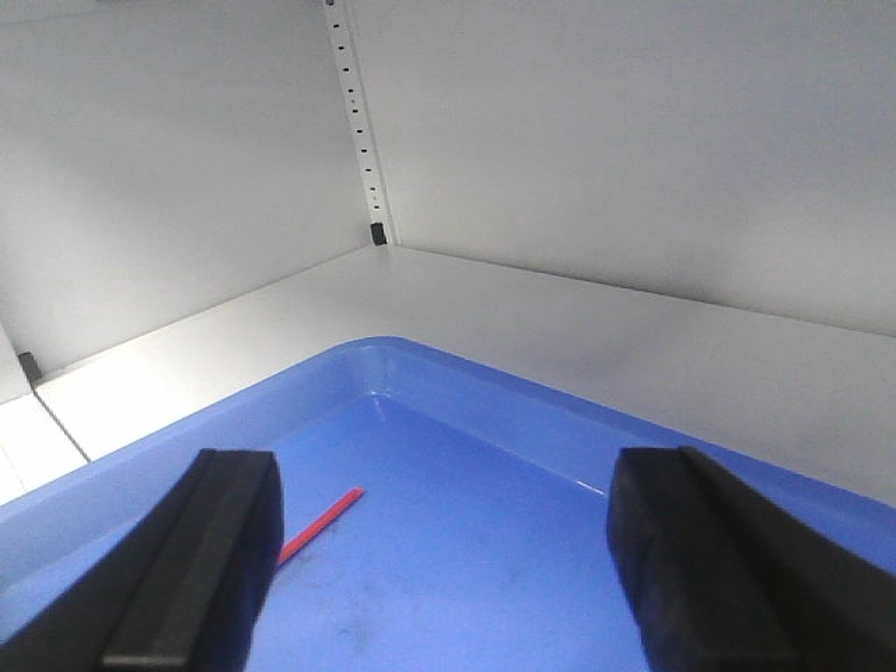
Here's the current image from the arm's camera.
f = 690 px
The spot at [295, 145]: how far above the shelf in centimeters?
11.8 cm.
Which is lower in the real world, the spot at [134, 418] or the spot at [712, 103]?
The spot at [134, 418].
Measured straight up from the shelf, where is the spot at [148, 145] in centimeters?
15.0 cm.
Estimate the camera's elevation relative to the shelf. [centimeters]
20.1 cm.
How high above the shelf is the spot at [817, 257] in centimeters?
3.9 cm.
